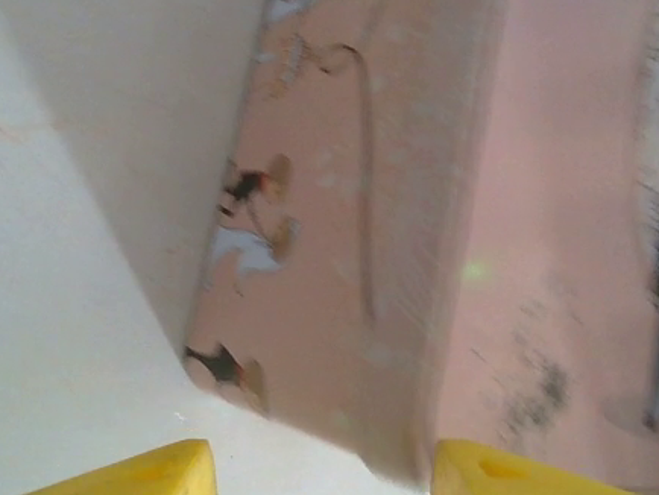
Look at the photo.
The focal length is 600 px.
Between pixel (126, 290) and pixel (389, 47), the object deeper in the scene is pixel (126, 290).
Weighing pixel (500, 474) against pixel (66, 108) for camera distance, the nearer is pixel (500, 474).
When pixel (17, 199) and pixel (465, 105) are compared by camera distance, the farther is pixel (17, 199).
